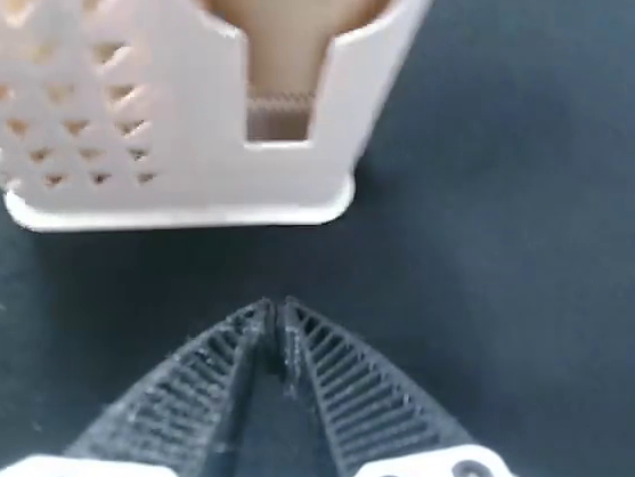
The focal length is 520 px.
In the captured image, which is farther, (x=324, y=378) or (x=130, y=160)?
(x=130, y=160)

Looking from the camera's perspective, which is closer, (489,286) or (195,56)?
(195,56)

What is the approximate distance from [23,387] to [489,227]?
18.8 centimetres

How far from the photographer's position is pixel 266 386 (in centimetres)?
18.6

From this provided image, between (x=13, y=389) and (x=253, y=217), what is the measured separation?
0.102m

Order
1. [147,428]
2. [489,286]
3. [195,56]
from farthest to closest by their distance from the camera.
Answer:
[489,286] > [195,56] > [147,428]

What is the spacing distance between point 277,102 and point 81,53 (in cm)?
5.5

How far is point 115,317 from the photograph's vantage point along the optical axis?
18.8 centimetres

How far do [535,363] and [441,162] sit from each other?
0.092 meters

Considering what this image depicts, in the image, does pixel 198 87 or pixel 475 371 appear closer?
pixel 198 87

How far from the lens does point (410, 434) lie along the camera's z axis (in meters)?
0.087

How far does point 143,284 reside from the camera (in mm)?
194

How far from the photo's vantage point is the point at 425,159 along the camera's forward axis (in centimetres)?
23.3

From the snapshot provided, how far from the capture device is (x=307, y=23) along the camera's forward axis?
12.8 centimetres

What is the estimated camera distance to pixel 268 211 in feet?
0.683

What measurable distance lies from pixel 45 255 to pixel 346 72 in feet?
0.440

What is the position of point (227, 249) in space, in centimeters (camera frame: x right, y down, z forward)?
(-3.6, 0.4, 20.4)

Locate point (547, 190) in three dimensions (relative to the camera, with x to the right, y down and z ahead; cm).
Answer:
(10.4, -2.2, 23.5)

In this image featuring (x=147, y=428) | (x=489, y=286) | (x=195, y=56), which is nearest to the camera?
(x=147, y=428)

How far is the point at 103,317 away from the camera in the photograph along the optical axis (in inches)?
7.39

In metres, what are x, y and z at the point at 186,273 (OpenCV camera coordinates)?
(-0.050, 0.013, 0.198)

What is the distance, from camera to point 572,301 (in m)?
0.216

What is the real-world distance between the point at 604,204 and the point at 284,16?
18.0 centimetres
